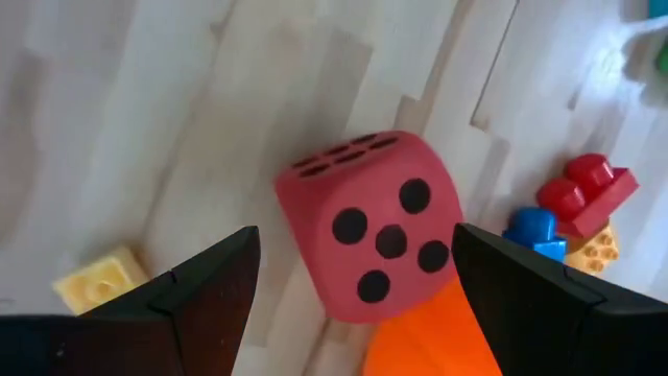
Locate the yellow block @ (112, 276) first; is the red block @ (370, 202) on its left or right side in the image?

right

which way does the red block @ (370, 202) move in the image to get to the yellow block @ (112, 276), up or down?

down

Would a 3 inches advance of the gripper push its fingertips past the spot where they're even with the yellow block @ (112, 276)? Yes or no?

yes

